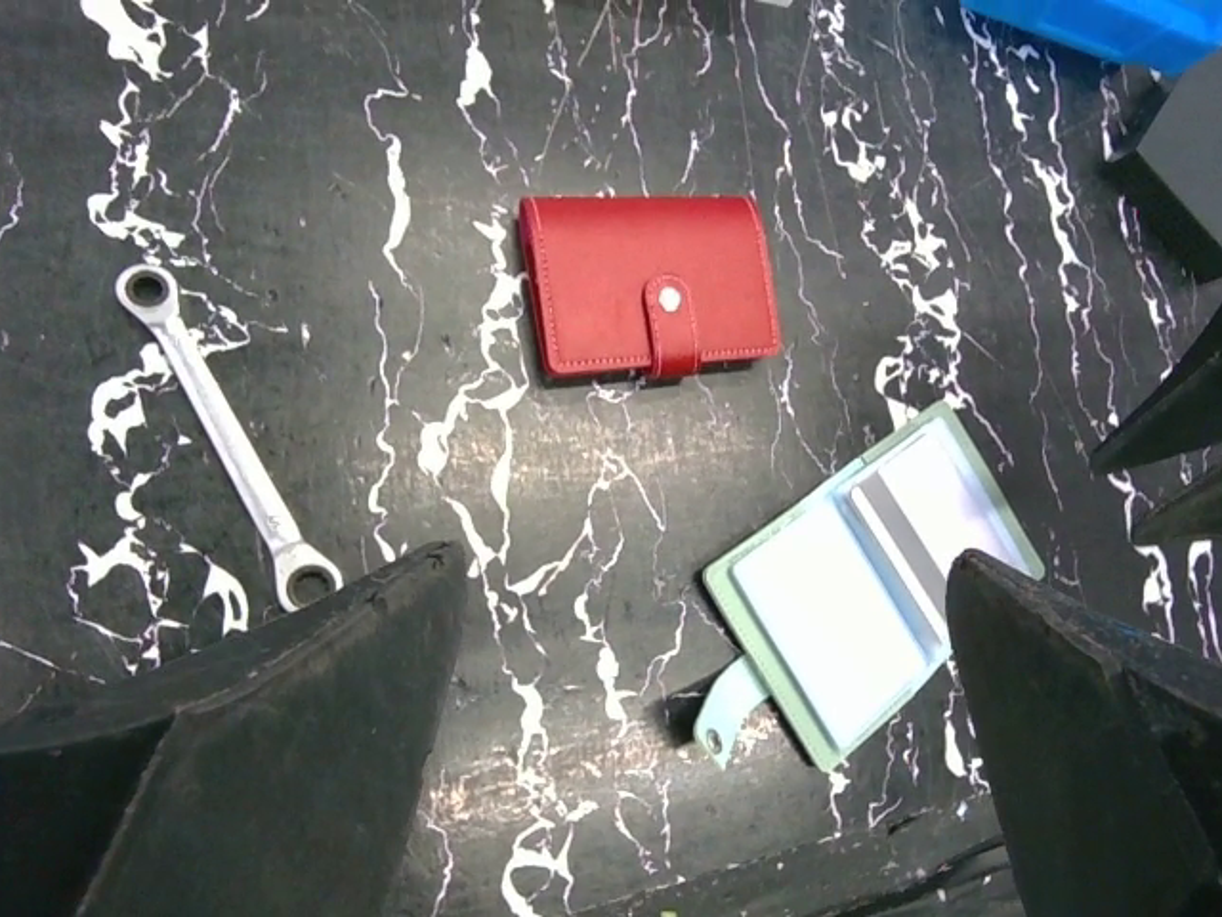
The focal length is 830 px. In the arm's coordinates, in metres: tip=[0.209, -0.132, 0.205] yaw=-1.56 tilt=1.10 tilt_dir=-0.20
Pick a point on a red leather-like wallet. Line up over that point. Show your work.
Red leather-like wallet: at (650, 266)
Going straight down, the gripper lands at: (524, 592)
Error right in the picture ≈ 0.042 m
Error up in the picture ≈ 0.135 m
Picture right, in the arm's axes = (cos(yaw), sin(yaw)) = (cos(-1.56), sin(-1.56)) = (0.011, -1.000)
Picture up, in the arm's axes = (-sin(yaw), cos(yaw)) = (1.000, 0.011)
Move = error right * picture right + error up * picture up = 0.042 * (0.011, -1.000) + 0.135 * (1.000, 0.011) = (0.135, -0.041) m
New position = tip + move = (0.209, -0.132) + (0.135, -0.041) = (0.344, -0.173) m
Length of the move = sqrt(0.135^2 + (-0.041)^2) = 0.141 m
Already lined up (within 0.02 m)? 0.141 >= 0.02, so no
